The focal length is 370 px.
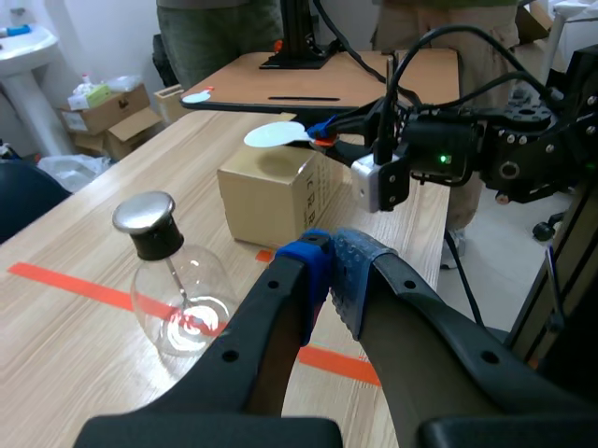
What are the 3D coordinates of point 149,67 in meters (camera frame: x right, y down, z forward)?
(-0.949, -1.025, 2.264)

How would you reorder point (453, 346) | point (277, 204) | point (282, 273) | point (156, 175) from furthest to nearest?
point (156, 175) → point (277, 204) → point (282, 273) → point (453, 346)

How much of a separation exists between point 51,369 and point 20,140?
7.326ft

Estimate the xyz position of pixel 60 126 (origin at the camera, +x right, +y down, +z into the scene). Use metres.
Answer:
(-1.342, -0.585, 2.009)

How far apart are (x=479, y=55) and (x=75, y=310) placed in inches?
43.45

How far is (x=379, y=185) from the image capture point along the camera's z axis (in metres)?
0.31

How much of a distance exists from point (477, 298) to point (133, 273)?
120.6 centimetres

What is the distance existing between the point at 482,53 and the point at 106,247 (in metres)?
1.03

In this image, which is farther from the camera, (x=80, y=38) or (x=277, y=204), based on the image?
(x=80, y=38)

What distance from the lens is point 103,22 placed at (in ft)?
6.53

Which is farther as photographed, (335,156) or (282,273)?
(335,156)

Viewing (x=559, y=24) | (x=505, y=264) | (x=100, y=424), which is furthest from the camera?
(x=559, y=24)

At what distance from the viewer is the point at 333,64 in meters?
1.02

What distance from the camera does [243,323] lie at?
0.08 m

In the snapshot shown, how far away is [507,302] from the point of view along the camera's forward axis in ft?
4.18

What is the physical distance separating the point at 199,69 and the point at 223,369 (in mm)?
1291

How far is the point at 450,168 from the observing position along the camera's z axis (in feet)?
1.09

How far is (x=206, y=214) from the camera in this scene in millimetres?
536

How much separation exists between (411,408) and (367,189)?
0.24 metres

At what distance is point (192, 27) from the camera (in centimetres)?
109.9

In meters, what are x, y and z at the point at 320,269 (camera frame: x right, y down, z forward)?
(0.006, 0.012, 0.117)

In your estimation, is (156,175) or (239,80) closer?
(156,175)

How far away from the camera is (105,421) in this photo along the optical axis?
0.05 m
